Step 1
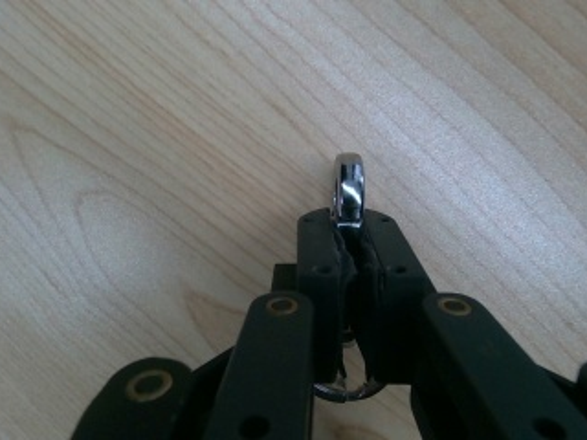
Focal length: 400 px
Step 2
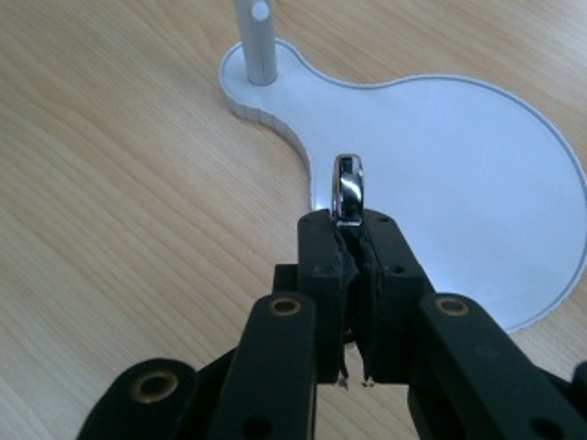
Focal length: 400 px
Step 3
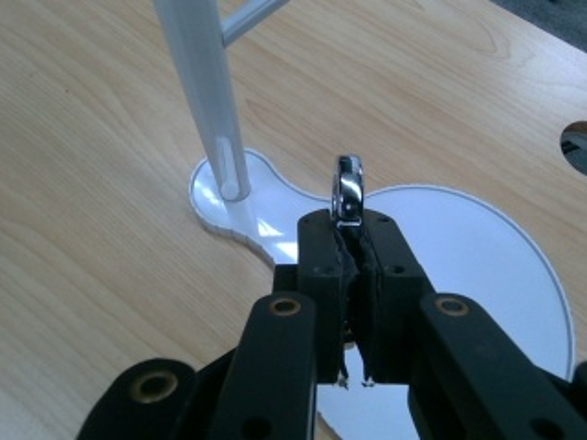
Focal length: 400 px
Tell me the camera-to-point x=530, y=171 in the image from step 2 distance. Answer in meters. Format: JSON {"answer_m": 0.239}
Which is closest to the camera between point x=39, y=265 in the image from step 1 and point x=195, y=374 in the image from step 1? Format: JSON {"answer": "point x=195, y=374 in the image from step 1"}
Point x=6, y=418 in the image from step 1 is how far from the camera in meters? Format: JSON {"answer_m": 0.119}
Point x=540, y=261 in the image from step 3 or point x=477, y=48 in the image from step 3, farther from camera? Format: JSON {"answer": "point x=477, y=48 in the image from step 3"}
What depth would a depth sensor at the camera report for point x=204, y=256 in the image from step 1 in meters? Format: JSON {"answer_m": 0.114}
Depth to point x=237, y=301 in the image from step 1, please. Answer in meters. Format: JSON {"answer_m": 0.114}
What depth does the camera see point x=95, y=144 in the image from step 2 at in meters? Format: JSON {"answer_m": 0.267}
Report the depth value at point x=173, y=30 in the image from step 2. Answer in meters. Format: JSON {"answer_m": 0.294}
